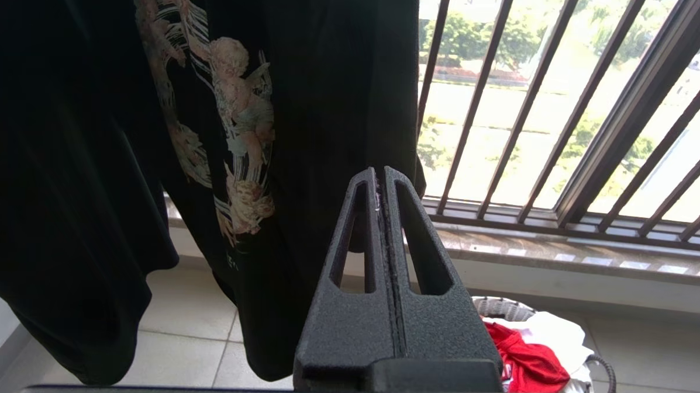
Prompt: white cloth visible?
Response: yes

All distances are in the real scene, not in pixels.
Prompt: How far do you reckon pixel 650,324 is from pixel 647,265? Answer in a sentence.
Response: The estimated distance from pixel 647,265 to pixel 650,324 is 32.0 cm.

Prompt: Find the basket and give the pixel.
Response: 499,308

